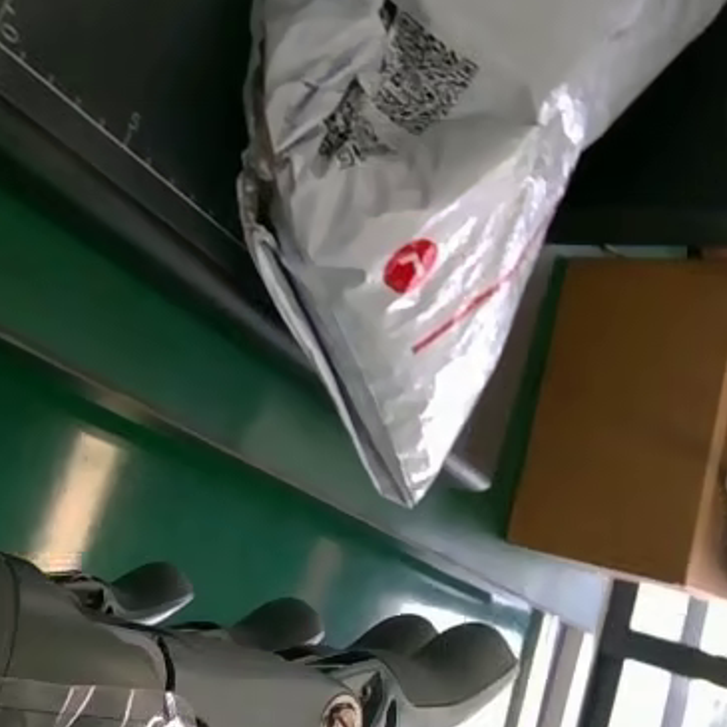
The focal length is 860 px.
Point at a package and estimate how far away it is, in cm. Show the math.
Pixel: (467, 34)
Opposite edges: (256, 8), (559, 196)
Size in pixels = sqrt((559 - 256)^2 + (196 - 8)^2) = 357 px
Real size ≈ 12.0 cm
Depth = focal length * real size / size in pixels = 860 * 12.0 / 357 = 28.9 cm
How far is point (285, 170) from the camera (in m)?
0.264
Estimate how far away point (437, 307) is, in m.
0.296
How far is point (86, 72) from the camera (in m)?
0.240
